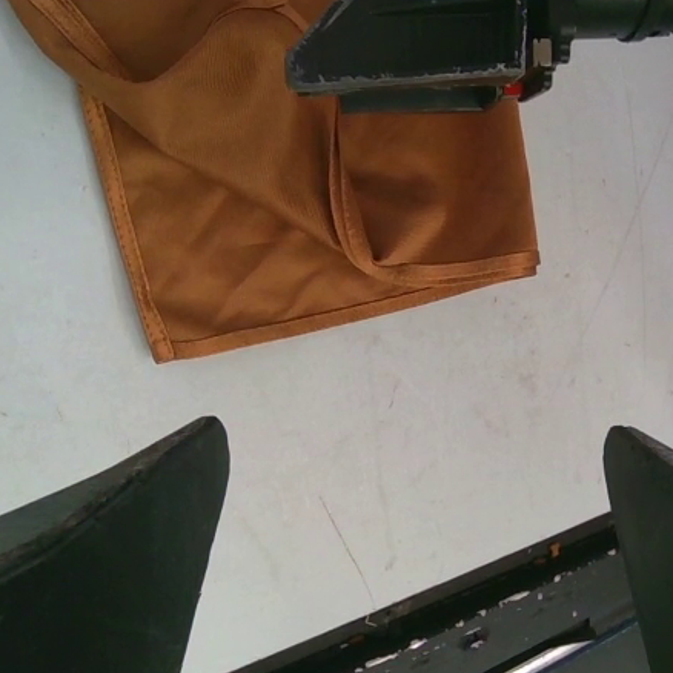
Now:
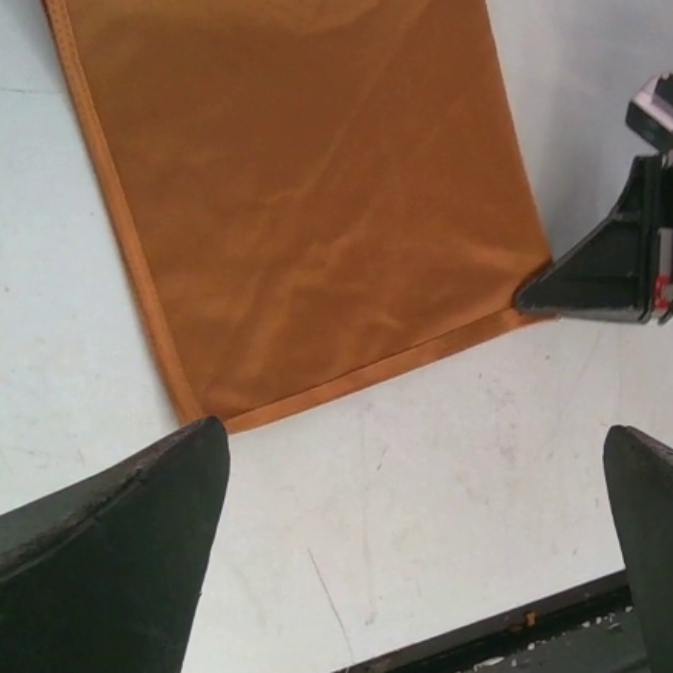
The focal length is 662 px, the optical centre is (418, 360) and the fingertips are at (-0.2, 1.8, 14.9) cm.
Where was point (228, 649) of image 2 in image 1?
[240, 604]
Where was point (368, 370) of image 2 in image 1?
[372, 305]
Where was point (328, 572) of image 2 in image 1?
[342, 519]
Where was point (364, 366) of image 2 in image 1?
[368, 301]
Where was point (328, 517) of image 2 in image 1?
[339, 461]
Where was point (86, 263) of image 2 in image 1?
[43, 193]
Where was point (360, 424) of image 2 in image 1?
[367, 359]
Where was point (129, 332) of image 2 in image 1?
[101, 271]
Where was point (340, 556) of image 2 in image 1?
[354, 502]
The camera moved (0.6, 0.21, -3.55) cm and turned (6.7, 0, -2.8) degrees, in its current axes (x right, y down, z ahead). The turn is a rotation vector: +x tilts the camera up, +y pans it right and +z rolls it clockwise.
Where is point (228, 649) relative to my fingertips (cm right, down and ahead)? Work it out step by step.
In image 1: (240, 604)
Lens distortion: small
Corrected for the turn = (240, 604) rotated by (-6.7, 0, 2.8) degrees = (217, 687)
Parallax in y = 687 - 649 = 38 px
Pixels from centre = 687 - 360 = 327 px
Depth = (focal length * move down - pixels from centre * move ahead) / parallax = (662 * 0.21 - 327 * (-3.55)) / 38 = (139.02 - (-1160.85)) / 38 = 1299.87 / 38 = 34.2 cm
Right of the camera = (x - centre x) * depth / focal length = (228 - 418) * 34.2 / 662 = -9.8 cm
Down from the camera = (y - centre y) * depth / focal length = (649 - 360) * 34.2 / 662 = 14.9 cm
From the fingertips = (right, down, depth) - fingertips = (-9.8, 14.9, 34.2) - (-0.2, 1.8, 14.9) = (-9.6, 13.1, 19.3) cm
Would closing now pinch that exact spot? no
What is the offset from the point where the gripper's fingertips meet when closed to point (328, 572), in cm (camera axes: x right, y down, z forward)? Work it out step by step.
In image 1: (342, 519)
Lens distortion: small
Corrected for the turn = (342, 519) rotated by (-6.7, 0, 2.8) degrees = (329, 599)
Parallax in y = 599 - 572 = 27 px
Pixels from centre = 599 - 360 = 239 px
Depth = (focal length * move down - pixels from centre * move ahead) / parallax = (662 * 0.21 - 239 * (-3.55)) / 27 = (139.02 - (-848.45)) / 27 = 987.47 / 27 = 36.6 cm
Right of the camera = (x - centre x) * depth / focal length = (328 - 418) * 36.6 / 662 = -5.0 cm
Down from the camera = (y - centre y) * depth / focal length = (572 - 360) * 36.6 / 662 = 11.7 cm
From the fingertips = (right, down, depth) - fingertips = (-5.0, 11.7, 36.6) - (-0.2, 1.8, 14.9) = (-4.8, 9.9, 21.7) cm
Would closing now pinch that exact spot? no
